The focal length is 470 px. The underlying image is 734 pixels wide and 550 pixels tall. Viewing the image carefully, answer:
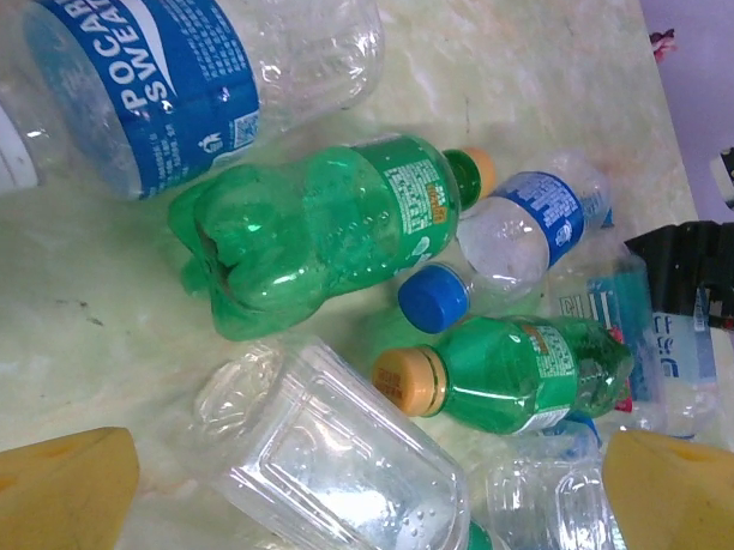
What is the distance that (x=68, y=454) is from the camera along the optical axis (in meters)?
0.08

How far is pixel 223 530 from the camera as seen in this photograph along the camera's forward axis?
182 mm

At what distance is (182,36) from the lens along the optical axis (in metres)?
0.14

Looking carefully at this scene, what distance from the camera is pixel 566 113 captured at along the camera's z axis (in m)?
0.39

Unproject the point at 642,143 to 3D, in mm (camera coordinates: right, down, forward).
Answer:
(278, -133, 474)

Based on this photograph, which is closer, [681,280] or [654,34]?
[681,280]

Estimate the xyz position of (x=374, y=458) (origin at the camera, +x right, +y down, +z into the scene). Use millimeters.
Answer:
(3, 63, 160)

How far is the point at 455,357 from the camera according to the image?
215 millimetres

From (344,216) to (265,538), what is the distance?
0.13 m

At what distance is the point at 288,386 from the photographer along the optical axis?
14.6 cm

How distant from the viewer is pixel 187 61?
136 mm

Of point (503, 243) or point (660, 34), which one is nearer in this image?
point (503, 243)

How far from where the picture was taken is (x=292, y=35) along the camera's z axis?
6.56 inches

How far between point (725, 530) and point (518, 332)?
6.40 inches

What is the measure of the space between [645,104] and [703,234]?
9.99 inches

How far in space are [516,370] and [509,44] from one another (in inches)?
10.32

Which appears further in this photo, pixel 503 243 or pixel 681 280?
pixel 681 280
